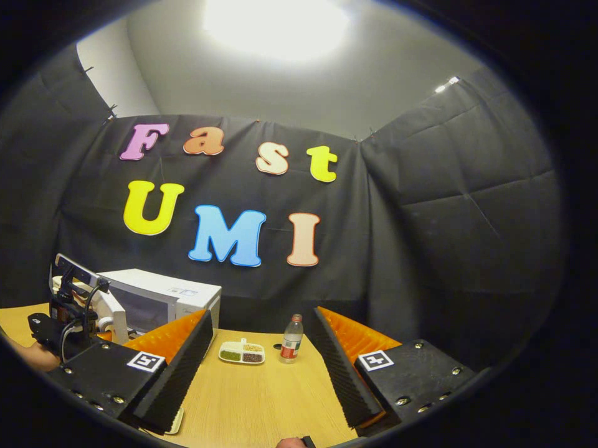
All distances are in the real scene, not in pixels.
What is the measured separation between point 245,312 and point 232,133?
44.93 inches

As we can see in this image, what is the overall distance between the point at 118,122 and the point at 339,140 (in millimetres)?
1630

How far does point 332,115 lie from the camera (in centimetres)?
223.2

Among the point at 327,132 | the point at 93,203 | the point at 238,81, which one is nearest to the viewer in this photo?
the point at 93,203

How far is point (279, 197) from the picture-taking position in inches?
40.26

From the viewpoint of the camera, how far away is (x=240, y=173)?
0.993m

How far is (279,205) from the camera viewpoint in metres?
1.011

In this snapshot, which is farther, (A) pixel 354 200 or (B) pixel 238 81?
(B) pixel 238 81

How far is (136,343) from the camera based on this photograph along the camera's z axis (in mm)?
61

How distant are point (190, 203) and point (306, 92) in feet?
6.782

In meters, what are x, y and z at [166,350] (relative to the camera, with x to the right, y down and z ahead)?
(-0.066, 0.078, 0.067)

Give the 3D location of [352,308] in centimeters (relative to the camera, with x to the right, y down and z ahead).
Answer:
(29.8, 49.1, 92.7)

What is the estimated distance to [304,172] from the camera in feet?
3.618

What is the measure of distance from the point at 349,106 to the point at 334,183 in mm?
1719

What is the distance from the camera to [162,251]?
0.784 m

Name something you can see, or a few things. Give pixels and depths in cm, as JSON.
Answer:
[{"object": "microwave", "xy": [167, 298], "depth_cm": 41.9}, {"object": "tray", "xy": [241, 354], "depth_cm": 51.5}]

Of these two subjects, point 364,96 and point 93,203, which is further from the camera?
point 364,96

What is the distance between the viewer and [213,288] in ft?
2.231
